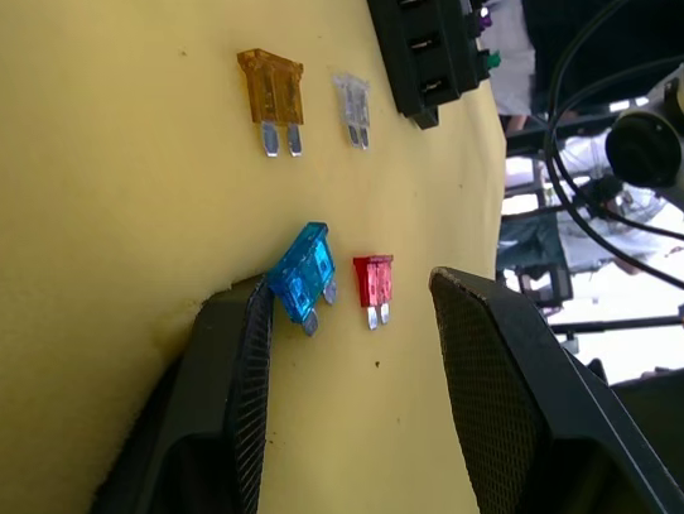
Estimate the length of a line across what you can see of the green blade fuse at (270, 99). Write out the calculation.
Real size ≈ 2.2 cm
Opposite edges: (270, 53), (270, 155)
Size in the image = 155 − 53 = 102 px
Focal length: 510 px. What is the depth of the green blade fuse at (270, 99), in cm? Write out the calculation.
Depth = focal length × real size / size in the image = 510 × 2.2 / 102 = 11.0 cm
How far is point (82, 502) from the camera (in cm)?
6.2
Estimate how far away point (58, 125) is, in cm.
6.6
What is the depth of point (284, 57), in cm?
12.3
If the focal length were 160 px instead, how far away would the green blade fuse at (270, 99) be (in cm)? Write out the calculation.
Depth = focal length × real size / size in the image = 160 × 2.2 / 102 = 3.5 cm
